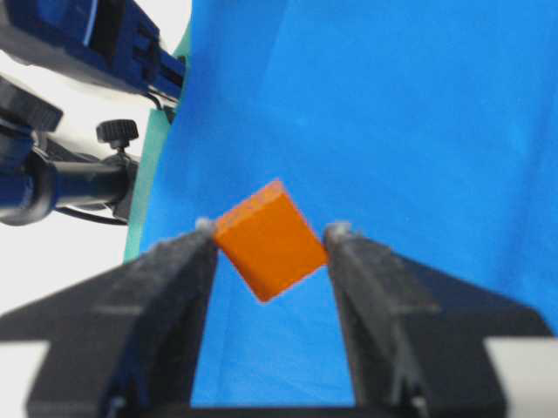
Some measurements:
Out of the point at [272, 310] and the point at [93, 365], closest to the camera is the point at [93, 365].
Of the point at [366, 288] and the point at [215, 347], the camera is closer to the point at [366, 288].
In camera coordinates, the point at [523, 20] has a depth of 0.340 m.
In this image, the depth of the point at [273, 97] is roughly 0.357 m.
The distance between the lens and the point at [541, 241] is 0.347 m.
